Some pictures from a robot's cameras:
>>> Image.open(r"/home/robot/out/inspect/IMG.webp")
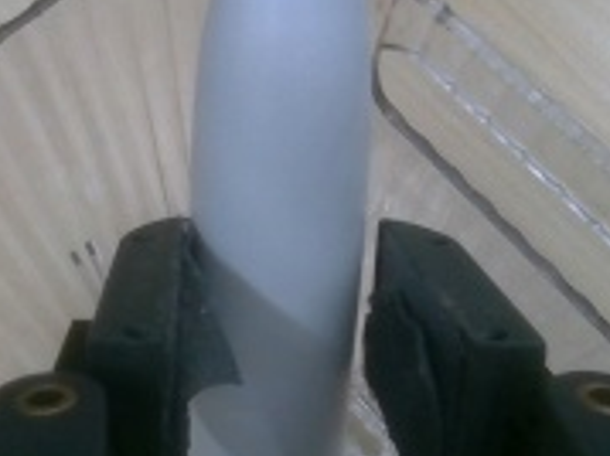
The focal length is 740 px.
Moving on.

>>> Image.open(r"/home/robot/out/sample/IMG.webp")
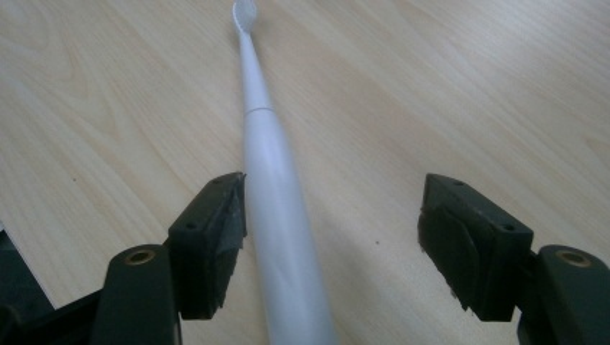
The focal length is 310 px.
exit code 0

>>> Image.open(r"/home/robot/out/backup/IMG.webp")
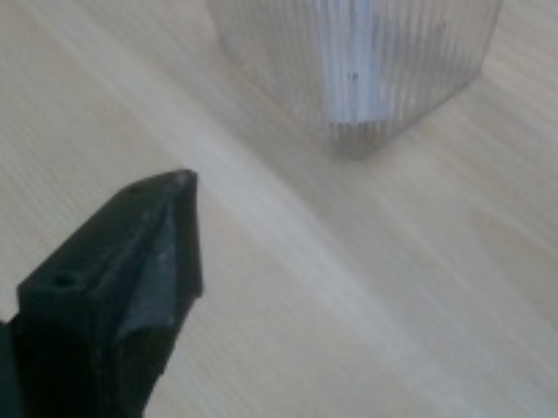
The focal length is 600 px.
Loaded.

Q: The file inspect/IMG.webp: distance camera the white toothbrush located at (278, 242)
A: I'd say 8.4 centimeters.
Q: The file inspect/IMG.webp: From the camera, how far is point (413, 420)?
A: Looks like 8.4 centimeters.
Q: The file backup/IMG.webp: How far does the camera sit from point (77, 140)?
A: Estimated at 25.5 centimeters.
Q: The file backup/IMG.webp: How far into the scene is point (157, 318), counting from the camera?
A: I'd say 8.6 centimeters.
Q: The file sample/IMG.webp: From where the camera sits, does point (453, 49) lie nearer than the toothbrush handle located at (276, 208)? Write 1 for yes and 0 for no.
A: 0
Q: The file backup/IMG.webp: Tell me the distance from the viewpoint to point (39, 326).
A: Somewhere near 6.9 centimeters.
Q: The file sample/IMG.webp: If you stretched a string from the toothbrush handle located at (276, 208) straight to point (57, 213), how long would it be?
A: About 10.6 centimeters, straight-line.
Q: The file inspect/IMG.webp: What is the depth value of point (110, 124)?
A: Estimated at 21.2 centimeters.
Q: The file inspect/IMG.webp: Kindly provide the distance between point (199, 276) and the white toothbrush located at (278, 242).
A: Straight line: 1.2 centimeters.
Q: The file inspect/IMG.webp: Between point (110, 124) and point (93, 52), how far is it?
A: About 2.6 centimeters apart.
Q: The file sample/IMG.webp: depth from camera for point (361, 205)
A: Depth: 15.7 centimeters.
